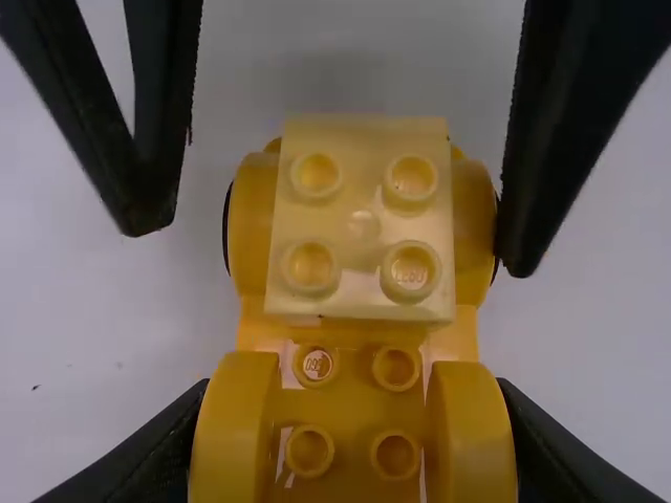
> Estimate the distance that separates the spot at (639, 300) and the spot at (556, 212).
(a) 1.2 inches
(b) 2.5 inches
b
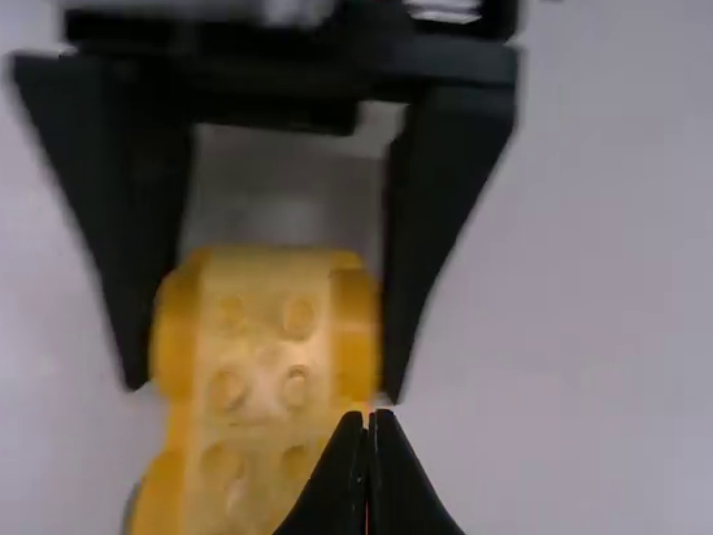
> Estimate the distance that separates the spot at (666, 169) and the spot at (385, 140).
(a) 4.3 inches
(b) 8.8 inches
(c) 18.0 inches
a
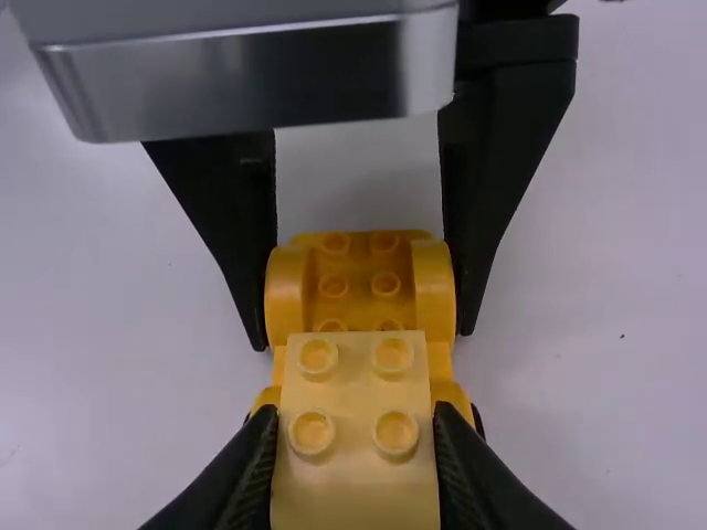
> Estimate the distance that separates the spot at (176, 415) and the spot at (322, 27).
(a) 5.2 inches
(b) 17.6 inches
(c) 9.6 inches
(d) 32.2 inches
a
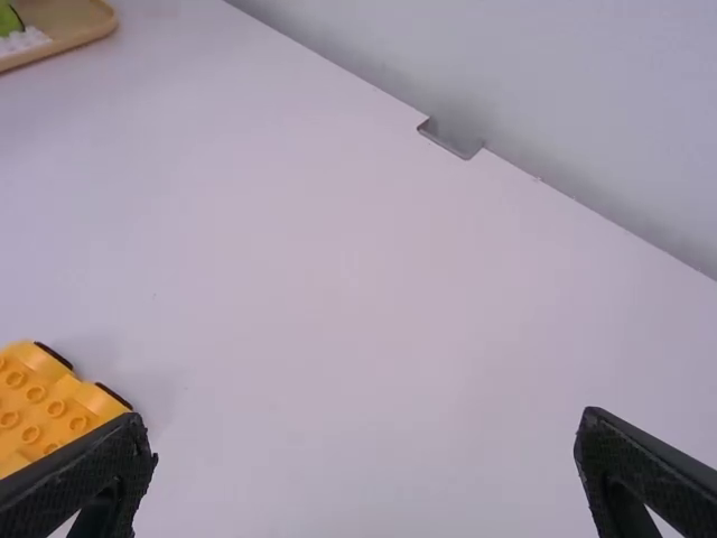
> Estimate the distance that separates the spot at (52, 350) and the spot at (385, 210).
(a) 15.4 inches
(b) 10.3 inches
b
